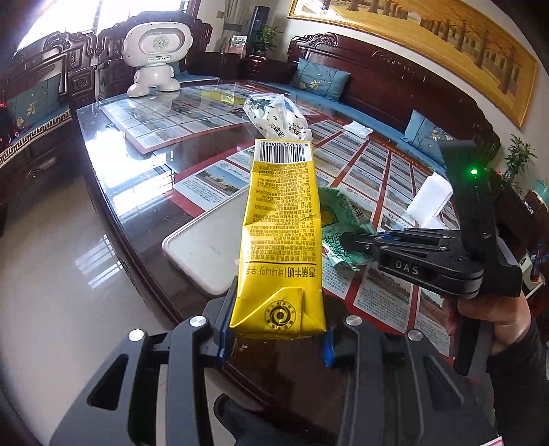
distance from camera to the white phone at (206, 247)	173 mm
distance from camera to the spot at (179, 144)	310 mm
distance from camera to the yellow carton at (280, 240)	96 mm
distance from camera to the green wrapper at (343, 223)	202 mm
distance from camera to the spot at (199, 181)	253 mm
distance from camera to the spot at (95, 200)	205 mm
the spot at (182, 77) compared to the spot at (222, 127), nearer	The spot at (222, 127)
